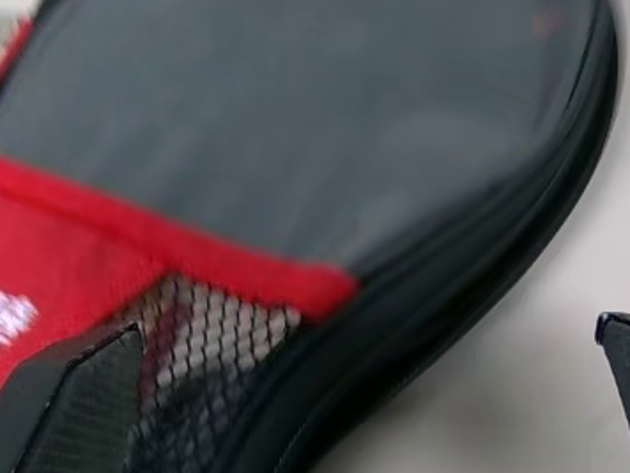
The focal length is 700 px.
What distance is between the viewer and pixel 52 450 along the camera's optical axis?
67 millimetres

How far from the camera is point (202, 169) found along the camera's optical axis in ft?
0.590

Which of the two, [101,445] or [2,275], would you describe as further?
[2,275]

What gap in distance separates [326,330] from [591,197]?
0.224ft

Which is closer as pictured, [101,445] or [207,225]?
[101,445]

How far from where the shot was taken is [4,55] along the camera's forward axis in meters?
0.245

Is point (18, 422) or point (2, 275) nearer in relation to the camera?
point (18, 422)

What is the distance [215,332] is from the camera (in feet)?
0.477

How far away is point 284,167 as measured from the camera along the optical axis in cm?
17.2

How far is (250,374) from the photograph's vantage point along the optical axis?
138 millimetres

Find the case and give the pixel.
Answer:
[324, 69]

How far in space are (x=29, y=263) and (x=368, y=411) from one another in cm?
9.3

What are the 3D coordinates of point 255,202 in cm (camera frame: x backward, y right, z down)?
(-16.8, -1.4, -0.8)

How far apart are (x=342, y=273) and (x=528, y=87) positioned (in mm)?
65

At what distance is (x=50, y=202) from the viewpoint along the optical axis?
0.180 metres

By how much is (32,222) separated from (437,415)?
0.113 meters

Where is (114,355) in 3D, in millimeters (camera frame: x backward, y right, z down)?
(-90, -26, 16)

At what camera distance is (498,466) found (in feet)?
0.453
